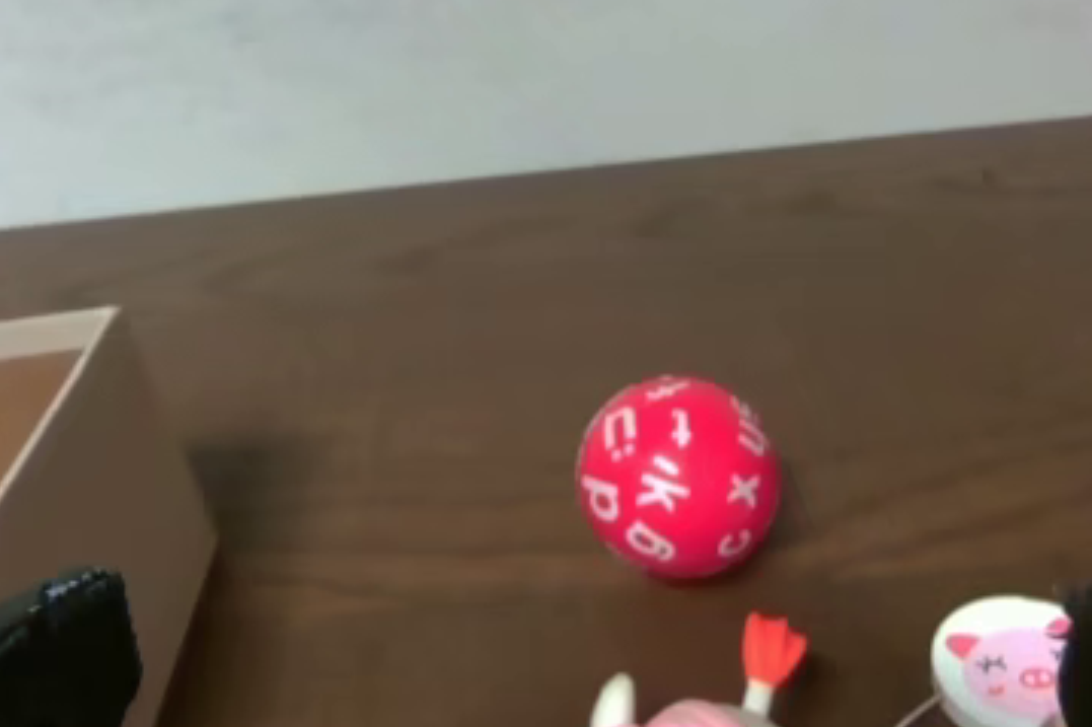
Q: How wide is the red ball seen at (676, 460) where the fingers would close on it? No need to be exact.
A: 6 centimeters.
